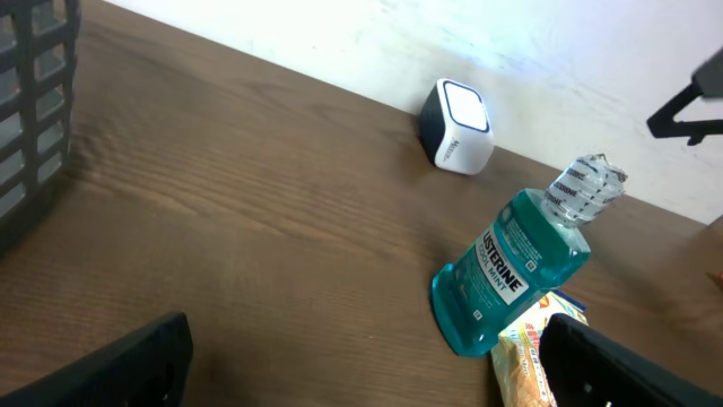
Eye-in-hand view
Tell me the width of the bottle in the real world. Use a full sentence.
To grasp the bottle, the gripper must open about 62 millimeters.
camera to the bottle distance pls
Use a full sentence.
The range from the camera to the bottle is 244 millimeters.
